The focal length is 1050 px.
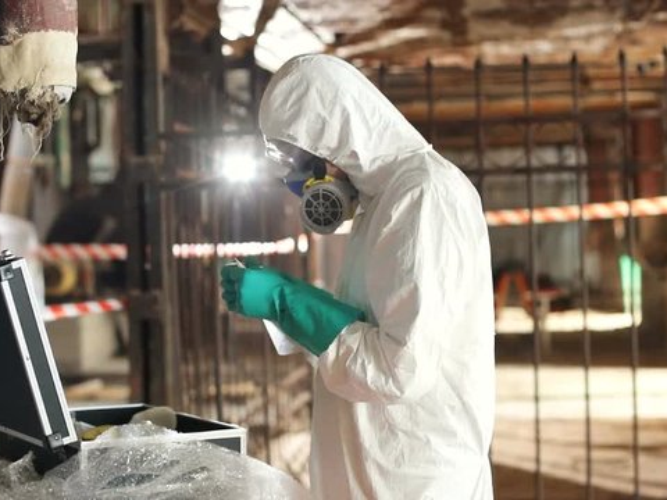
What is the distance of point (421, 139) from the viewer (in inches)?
85.3

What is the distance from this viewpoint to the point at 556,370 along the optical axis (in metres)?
9.44

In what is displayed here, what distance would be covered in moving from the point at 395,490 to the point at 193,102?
3.32 metres

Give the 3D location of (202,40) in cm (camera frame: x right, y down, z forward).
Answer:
(-66, -105, 522)

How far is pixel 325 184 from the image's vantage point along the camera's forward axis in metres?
2.18

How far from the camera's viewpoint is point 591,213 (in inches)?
375

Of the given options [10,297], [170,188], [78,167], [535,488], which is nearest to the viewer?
[10,297]

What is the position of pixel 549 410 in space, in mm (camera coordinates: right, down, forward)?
(1510, 1122, 7350)

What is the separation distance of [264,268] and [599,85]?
691 centimetres

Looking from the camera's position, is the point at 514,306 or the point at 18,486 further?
the point at 514,306

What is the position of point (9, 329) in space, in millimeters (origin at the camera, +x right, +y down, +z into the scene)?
(-571, 141, 1831)

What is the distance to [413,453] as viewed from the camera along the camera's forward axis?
204 cm

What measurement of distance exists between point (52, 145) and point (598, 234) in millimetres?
6103

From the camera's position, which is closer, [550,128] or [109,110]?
[109,110]

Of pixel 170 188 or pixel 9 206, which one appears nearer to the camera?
pixel 170 188

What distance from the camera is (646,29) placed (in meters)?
6.32

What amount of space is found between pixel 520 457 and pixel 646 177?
5025 mm

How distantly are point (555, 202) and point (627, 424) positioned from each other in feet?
16.7

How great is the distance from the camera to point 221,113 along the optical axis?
5302 millimetres

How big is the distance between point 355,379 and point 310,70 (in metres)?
0.63

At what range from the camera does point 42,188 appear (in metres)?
7.04

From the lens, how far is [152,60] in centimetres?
408

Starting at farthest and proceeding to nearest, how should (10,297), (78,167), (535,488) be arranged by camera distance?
(78,167) → (535,488) → (10,297)
